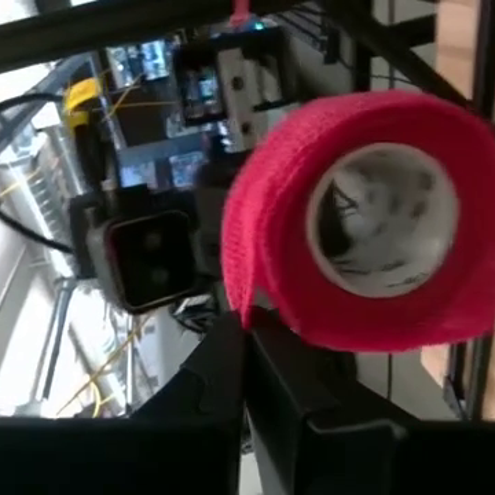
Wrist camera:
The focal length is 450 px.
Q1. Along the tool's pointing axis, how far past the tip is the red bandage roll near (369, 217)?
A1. 43 mm

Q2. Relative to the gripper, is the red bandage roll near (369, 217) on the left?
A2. Nope

